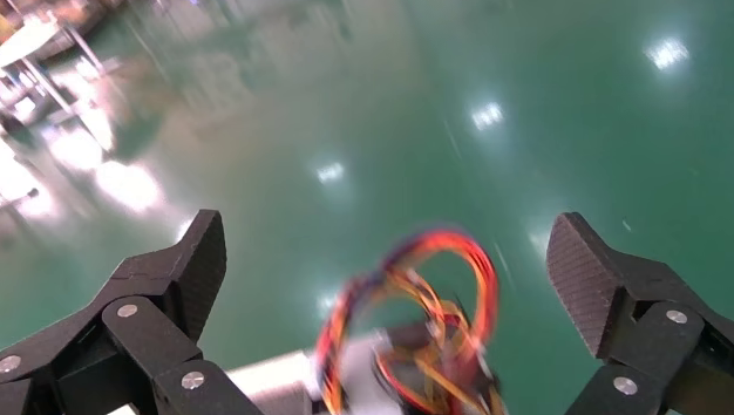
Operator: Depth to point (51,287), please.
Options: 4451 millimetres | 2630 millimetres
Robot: 2630 millimetres
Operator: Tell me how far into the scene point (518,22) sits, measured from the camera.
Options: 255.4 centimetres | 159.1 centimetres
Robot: 255.4 centimetres
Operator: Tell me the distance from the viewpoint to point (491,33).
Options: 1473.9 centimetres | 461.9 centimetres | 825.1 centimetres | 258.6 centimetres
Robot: 258.6 centimetres
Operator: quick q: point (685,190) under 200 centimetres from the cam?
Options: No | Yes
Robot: Yes
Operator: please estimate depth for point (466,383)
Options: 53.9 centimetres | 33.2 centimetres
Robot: 33.2 centimetres
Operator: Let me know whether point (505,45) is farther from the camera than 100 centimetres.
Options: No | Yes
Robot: Yes
